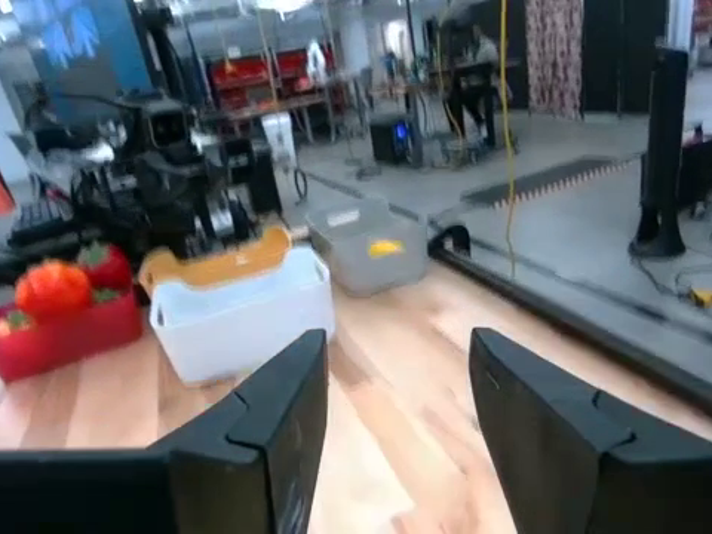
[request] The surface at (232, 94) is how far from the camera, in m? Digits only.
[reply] 4.96
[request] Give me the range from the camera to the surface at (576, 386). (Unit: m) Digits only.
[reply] 0.08
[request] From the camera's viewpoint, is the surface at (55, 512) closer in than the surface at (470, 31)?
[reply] yes
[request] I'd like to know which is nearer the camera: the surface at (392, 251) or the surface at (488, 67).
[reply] surface at (392, 251)
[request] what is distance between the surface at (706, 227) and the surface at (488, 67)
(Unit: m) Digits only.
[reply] 2.98
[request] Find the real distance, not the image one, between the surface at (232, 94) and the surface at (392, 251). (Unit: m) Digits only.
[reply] 4.85
